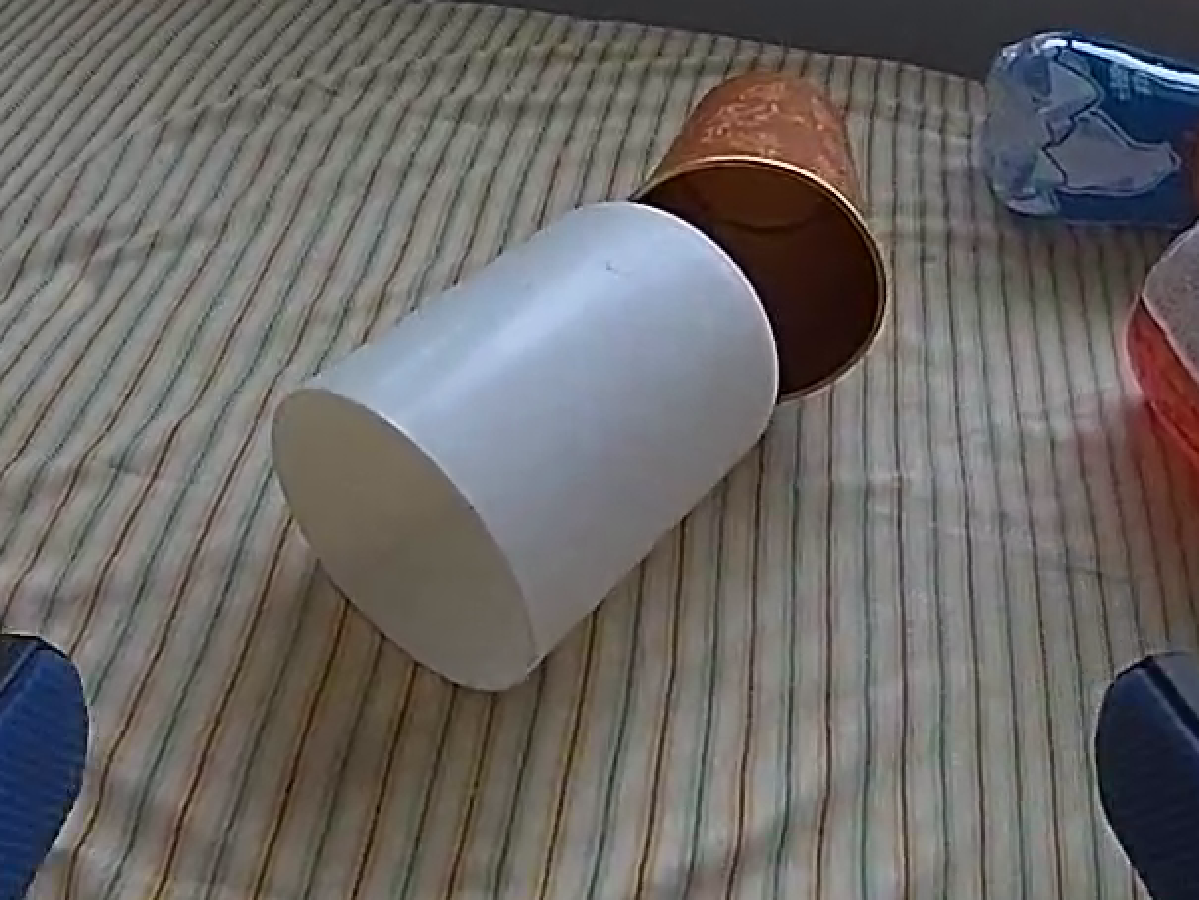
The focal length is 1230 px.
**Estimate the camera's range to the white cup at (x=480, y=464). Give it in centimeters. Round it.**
21 centimeters.

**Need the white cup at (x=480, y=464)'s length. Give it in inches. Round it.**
4 inches.

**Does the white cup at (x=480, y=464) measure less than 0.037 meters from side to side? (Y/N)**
N.

